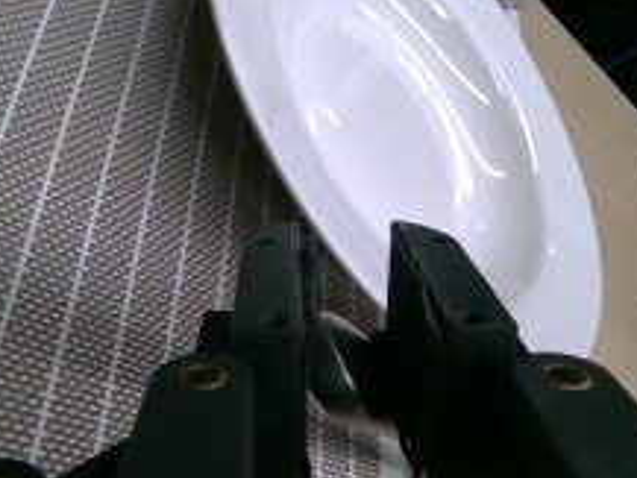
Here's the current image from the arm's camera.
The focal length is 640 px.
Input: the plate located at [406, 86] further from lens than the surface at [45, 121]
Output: Yes.
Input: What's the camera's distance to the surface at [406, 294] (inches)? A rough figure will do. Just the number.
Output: 4
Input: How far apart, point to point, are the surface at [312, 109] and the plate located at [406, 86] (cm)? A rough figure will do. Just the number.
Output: 7
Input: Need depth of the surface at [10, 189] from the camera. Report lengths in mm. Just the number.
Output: 138
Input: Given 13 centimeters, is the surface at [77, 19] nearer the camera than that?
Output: No.
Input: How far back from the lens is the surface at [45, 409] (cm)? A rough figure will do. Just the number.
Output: 13
